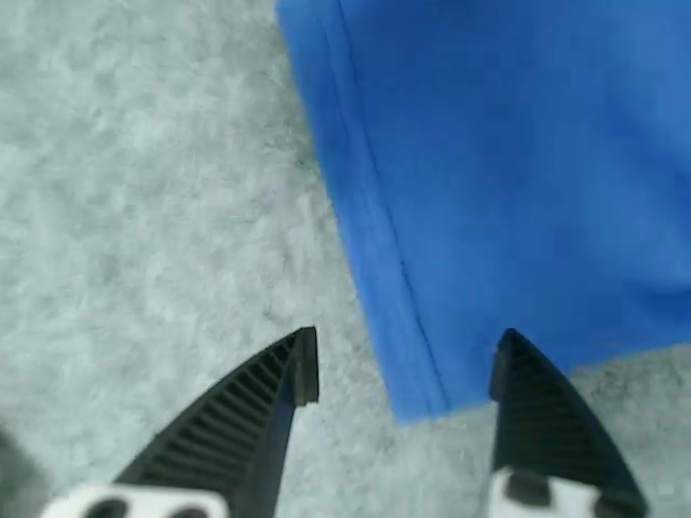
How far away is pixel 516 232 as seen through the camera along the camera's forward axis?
6.60 inches

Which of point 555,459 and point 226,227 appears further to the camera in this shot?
point 226,227

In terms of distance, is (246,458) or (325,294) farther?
(325,294)

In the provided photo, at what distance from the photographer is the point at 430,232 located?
0.169m

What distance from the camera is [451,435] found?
0.197 meters

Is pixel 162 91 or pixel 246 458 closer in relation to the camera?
pixel 246 458

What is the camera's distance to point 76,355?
0.636 ft

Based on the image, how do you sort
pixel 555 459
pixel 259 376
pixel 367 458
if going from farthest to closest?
pixel 367 458, pixel 259 376, pixel 555 459

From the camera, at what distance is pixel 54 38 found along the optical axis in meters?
0.164

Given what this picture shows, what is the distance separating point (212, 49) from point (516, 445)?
0.488 feet

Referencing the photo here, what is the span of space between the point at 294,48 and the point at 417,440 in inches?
6.08

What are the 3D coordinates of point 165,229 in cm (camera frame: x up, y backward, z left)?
(1.1, -17.9, 6.5)

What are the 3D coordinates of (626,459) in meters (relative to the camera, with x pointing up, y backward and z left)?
(-0.080, -0.197, -0.114)

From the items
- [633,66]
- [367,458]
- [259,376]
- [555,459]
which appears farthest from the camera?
[367,458]

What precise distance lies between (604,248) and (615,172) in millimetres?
26

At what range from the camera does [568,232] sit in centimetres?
16.7

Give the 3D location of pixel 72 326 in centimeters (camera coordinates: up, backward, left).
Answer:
(-2.6, -19.0, 10.5)

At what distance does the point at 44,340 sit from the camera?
0.632 feet

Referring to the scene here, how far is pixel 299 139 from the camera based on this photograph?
16.9 cm

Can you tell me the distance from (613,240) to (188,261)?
151mm

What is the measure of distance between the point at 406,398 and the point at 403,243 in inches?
2.29

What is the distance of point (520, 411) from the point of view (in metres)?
0.094

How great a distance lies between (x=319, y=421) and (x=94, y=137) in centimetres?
13.6
